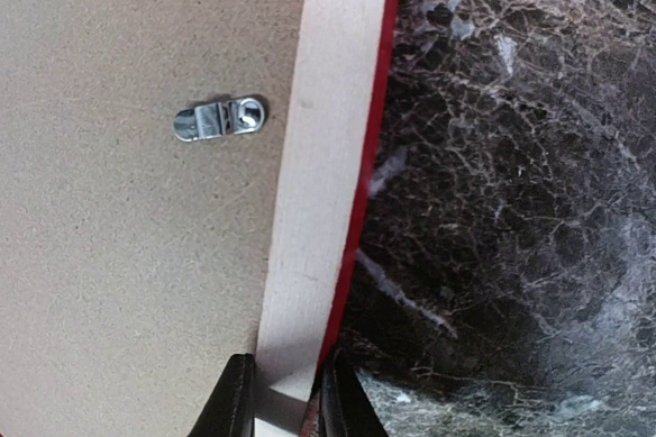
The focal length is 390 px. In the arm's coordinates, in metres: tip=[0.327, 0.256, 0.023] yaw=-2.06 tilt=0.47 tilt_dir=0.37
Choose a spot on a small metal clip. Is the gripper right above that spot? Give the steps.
Small metal clip: pixel (233, 117)
Going straight down, the gripper lands at: (287, 370)
Error right in the picture ≈ -0.013 m
Error up in the picture ≈ 0.065 m
Picture right, in the arm's axes = (cos(yaw), sin(yaw)) = (cos(-2.06), sin(-2.06)) = (-0.470, -0.883)
Picture up, in the arm's axes = (-sin(yaw), cos(yaw)) = (0.883, -0.470)
Move = error right · picture right + error up · picture up = -0.013 · (-0.470, -0.883) + 0.065 · (0.883, -0.470) = (0.064, -0.019) m
Target = tip + move = (0.327, 0.256) + (0.064, -0.019) = (0.391, 0.237) m
Distance to move = √(0.064² + (-0.019)²) = 0.067 m
Lined up (within 0.02 m)? 0.067 ≥ 0.02, so no
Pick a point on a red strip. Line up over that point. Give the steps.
Red strip: pixel (335, 306)
Going straight down, the gripper lands at: (287, 370)
Error right in the picture ≈ 0.013 m
Error up in the picture ≈ 0.024 m
Picture right, in the arm's axes = (cos(yaw), sin(yaw)) = (cos(-2.06), sin(-2.06)) = (-0.470, -0.883)
Picture up, in the arm's axes = (-sin(yaw), cos(yaw)) = (0.883, -0.470)
Move = error right · picture right + error up · picture up = 0.013 · (-0.470, -0.883) + 0.024 · (0.883, -0.470) = (0.015, -0.023) m
Target = tip + move = (0.327, 0.256) + (0.015, -0.023) = (0.342, 0.233) m
Distance to move = √(0.015² + (-0.023)²) = 0.027 m
Lined up already (within 0.02 m)? 0.027 ≥ 0.02, so no
